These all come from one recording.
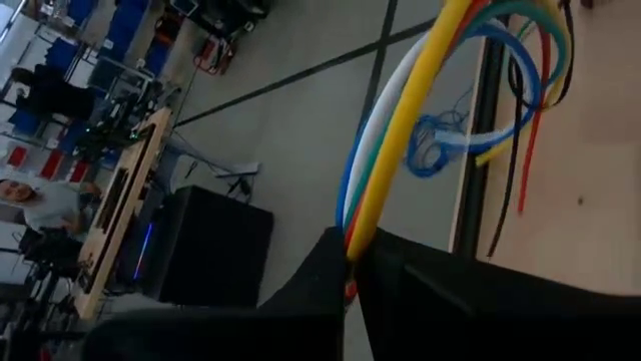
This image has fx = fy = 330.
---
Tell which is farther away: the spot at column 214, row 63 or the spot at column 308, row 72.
The spot at column 214, row 63

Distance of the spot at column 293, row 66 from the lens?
Approx. 2.6 metres

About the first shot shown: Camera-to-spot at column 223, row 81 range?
Approx. 3.7 metres

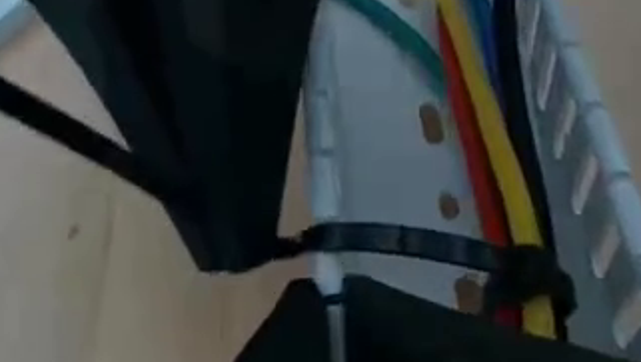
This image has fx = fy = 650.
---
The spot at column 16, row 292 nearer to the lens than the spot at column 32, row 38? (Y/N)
Y

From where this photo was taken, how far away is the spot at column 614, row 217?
Approx. 0.1 metres

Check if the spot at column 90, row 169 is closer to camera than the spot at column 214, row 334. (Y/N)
N

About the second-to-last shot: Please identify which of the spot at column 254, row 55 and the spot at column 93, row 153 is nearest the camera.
The spot at column 93, row 153

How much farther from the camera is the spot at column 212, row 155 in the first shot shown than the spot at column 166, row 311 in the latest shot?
3.0 metres

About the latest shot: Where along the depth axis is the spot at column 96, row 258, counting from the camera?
Approx. 0.2 metres

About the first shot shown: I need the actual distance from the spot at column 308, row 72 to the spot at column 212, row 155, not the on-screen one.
Approx. 1.3 metres

